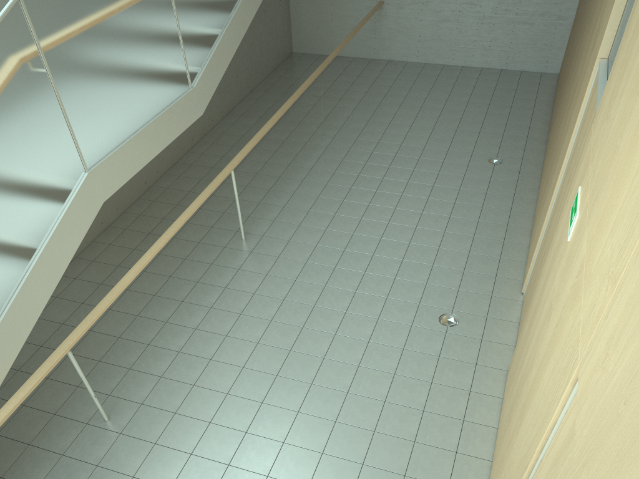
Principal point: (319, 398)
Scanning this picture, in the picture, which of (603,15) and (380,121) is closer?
(603,15)

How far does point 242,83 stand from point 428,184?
3.91 meters

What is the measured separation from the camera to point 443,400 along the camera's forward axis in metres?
4.37

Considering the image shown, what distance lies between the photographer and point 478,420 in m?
4.22

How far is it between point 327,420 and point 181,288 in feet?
7.53

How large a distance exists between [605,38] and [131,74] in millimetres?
3303

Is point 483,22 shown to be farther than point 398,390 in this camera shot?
Yes

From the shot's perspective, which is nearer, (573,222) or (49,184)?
(573,222)

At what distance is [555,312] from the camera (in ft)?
8.77

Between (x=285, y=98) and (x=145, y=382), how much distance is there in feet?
20.1

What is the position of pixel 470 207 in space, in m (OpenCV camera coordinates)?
(1.78, -2.24, 6.23)

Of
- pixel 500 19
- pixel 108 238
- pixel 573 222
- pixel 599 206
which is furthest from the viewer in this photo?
pixel 500 19

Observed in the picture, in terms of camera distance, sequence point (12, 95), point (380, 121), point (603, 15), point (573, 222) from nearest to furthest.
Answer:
point (573, 222) < point (12, 95) < point (603, 15) < point (380, 121)

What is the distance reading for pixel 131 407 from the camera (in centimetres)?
445

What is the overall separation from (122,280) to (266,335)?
4.45 feet

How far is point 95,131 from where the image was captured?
3.68 metres

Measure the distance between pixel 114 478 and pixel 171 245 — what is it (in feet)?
9.96

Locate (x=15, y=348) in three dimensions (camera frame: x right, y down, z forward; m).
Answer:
(-1.97, -0.32, 3.44)

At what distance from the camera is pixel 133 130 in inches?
159

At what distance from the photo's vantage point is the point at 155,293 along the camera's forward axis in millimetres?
5415

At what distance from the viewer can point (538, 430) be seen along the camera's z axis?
2.32 meters

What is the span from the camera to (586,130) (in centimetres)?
349

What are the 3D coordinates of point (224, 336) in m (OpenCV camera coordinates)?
(-0.89, -0.58, 4.96)
